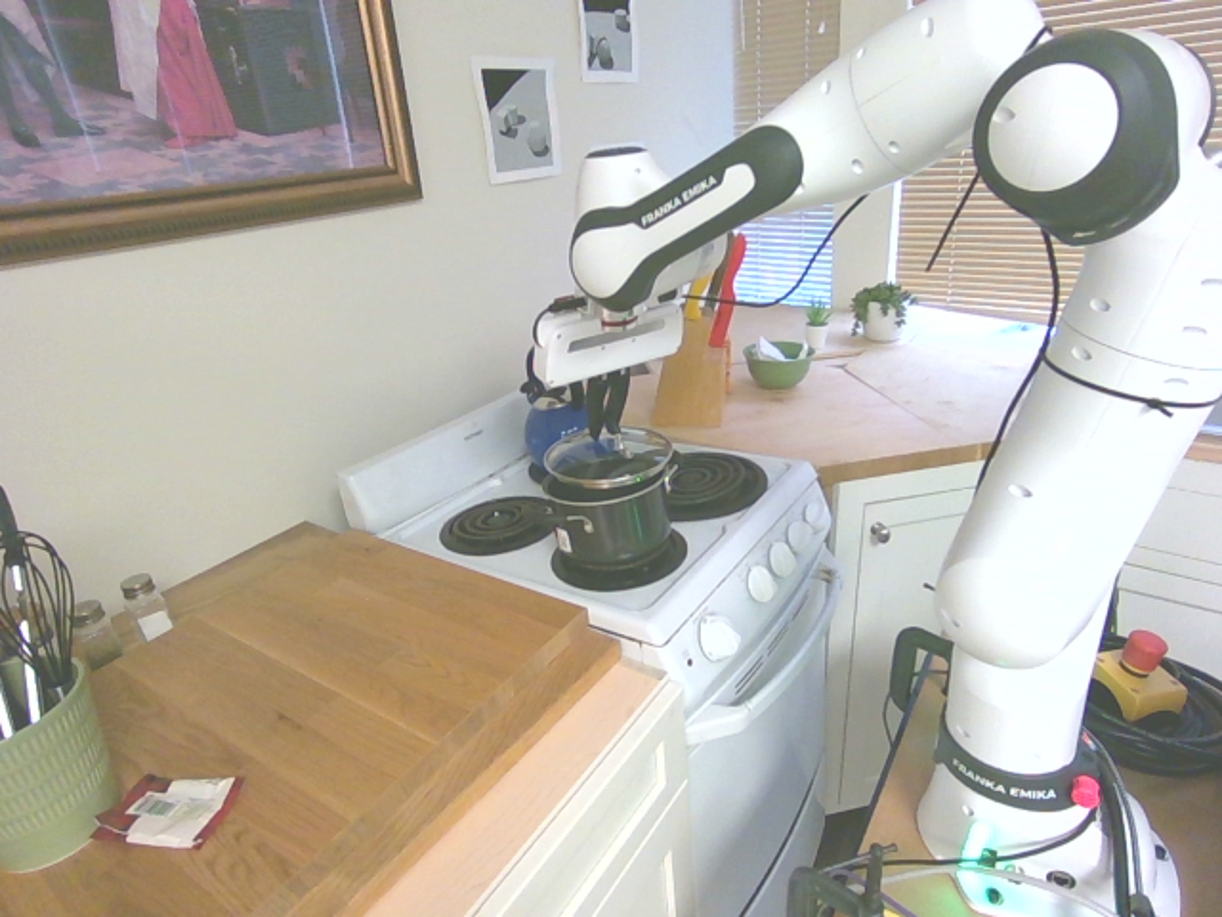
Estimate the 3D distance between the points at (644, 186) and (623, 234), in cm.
12.1
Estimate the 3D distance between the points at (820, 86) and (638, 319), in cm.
36.6
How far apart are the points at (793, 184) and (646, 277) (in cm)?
15.8
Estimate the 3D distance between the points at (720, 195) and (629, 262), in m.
0.11
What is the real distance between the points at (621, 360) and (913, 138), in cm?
43.6
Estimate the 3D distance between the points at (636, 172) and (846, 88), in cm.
25.9
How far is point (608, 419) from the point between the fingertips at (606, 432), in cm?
2.9
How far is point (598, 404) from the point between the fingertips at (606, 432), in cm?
5.4
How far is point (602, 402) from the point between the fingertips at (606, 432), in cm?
5.7
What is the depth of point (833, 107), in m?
0.58
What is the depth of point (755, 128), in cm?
61.4
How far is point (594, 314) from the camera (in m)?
0.87
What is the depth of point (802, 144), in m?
0.60
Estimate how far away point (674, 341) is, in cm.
96.4
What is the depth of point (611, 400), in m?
0.97
